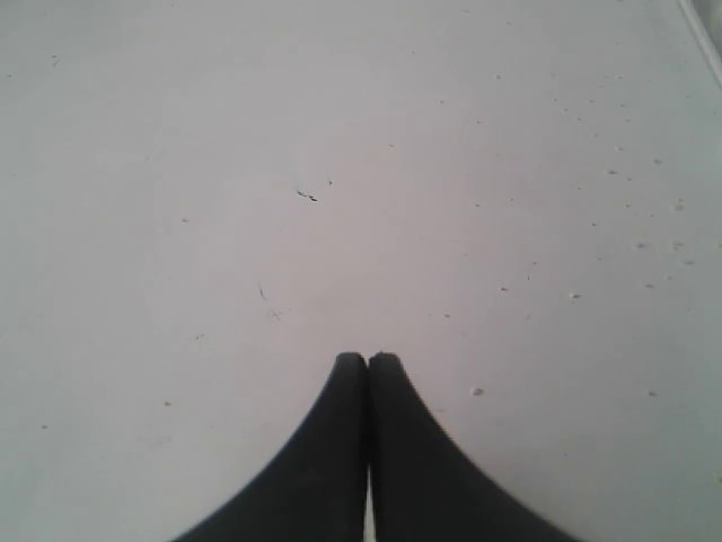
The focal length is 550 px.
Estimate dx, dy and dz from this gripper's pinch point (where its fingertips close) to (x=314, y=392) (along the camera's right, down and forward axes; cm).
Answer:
(-2.1, 3.2, 12.1)

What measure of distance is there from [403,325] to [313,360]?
0.147 ft

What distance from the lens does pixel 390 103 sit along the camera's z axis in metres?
0.372

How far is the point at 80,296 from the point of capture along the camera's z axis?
28.0 centimetres

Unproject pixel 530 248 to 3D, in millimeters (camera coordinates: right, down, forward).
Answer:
(88, 2, 285)

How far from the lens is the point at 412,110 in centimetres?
36.5

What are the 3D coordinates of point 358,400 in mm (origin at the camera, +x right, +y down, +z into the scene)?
(0, 26, 94)

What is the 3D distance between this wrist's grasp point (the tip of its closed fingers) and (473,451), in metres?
0.122

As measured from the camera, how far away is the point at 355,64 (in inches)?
15.88

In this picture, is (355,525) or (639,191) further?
(639,191)

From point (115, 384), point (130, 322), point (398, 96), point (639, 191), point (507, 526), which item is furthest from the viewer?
point (398, 96)

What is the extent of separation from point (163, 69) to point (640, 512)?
0.395 meters

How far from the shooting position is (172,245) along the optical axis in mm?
299

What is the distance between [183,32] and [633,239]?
364 millimetres

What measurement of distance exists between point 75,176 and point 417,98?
0.727 feet

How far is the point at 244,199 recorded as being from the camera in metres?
0.318

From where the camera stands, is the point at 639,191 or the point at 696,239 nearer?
the point at 696,239

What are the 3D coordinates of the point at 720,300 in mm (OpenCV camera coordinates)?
(168, 25, 260)

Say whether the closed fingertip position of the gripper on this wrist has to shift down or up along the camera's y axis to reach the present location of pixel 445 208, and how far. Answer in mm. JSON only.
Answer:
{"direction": "up", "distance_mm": 53}

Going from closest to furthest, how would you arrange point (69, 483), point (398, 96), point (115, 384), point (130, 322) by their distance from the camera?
point (69, 483) → point (115, 384) → point (130, 322) → point (398, 96)

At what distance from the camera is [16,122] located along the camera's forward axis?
380 millimetres

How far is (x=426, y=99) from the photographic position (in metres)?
0.372

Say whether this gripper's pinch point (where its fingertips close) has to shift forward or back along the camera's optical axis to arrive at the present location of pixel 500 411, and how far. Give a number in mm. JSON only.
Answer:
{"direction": "forward", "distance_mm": 111}

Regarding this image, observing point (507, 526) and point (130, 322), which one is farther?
point (130, 322)

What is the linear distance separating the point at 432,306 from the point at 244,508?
206mm

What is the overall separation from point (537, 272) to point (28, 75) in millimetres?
389

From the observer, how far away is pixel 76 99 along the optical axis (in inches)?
15.45
